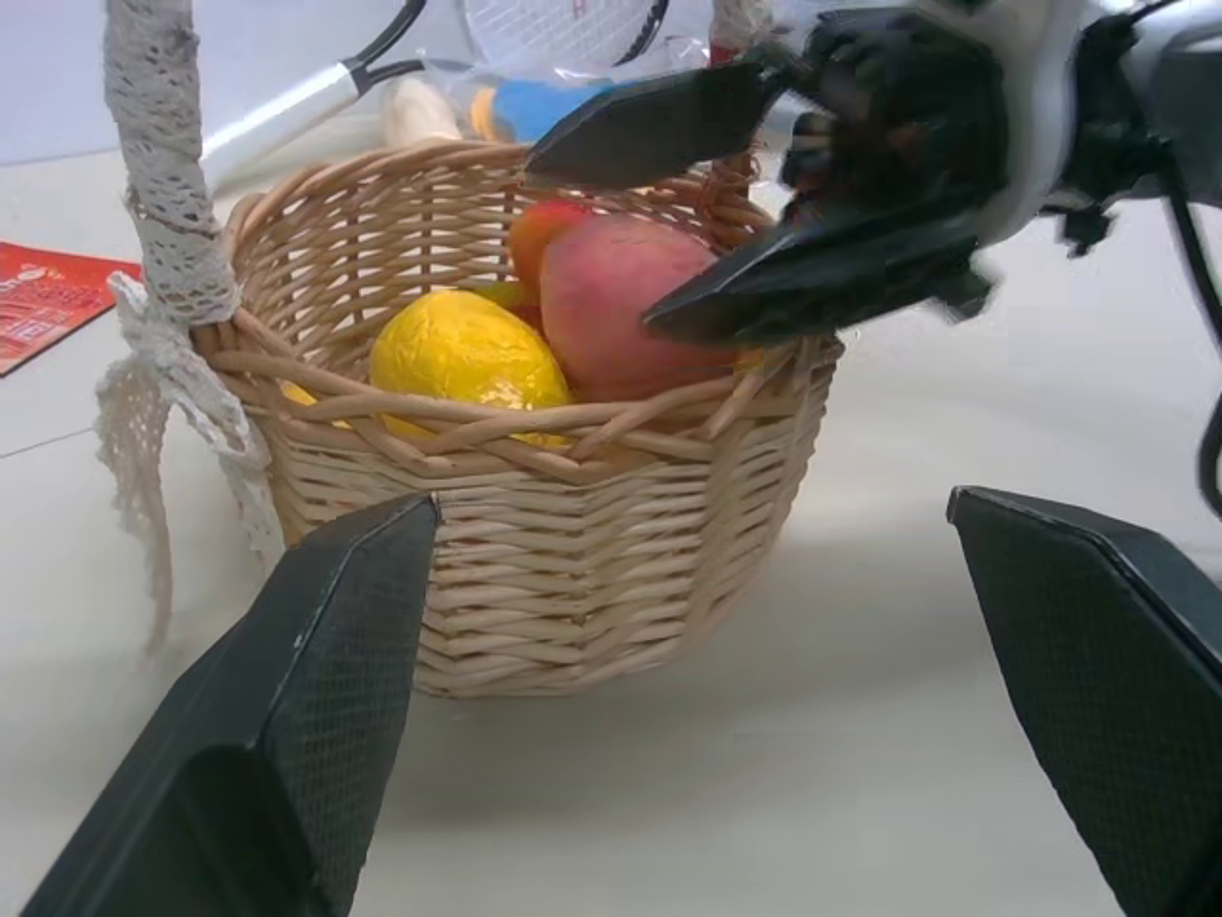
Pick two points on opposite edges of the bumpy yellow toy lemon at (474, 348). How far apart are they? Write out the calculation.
True span ≈ 5.4 cm
Edges: (381, 334), (554, 360)
Apparent span = √((554 - 381)² + (360 - 334)²) = 175 px
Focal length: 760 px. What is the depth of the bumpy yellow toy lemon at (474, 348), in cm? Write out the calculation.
Depth = focal length × true span / apparent span = 760 × 5.4 / 175 = 23.5 cm
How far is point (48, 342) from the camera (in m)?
0.40
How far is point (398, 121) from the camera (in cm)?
57.8
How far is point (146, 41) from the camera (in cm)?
14.7
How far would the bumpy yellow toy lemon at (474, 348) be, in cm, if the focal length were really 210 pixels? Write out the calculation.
Depth = focal length × true span / apparent span = 210 × 5.4 / 175 = 6.5 cm
